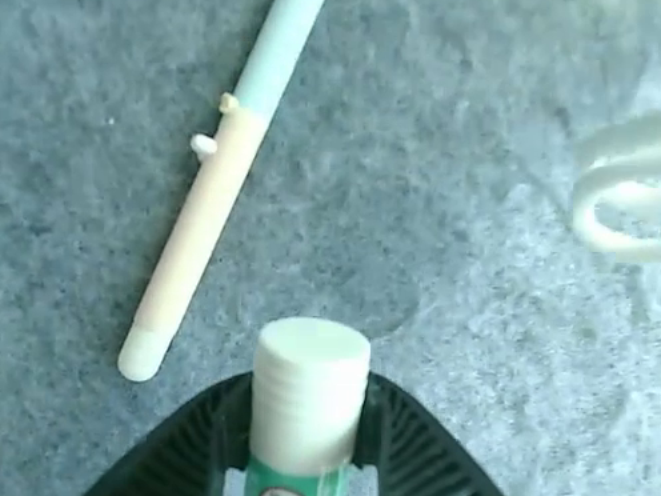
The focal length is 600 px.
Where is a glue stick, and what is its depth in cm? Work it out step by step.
Pixel: (311, 354)
Edges: (250, 453), (349, 461)
Size in pixels = √((349 - 250)² + (461 - 453)²) = 99 px
True size ≈ 1.9 cm
Distance = focal length × true size / size in pixels = 600 × 1.9 / 99 = 11.5 cm
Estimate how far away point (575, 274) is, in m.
0.190
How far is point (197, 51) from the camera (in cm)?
16.3
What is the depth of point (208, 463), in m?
0.099
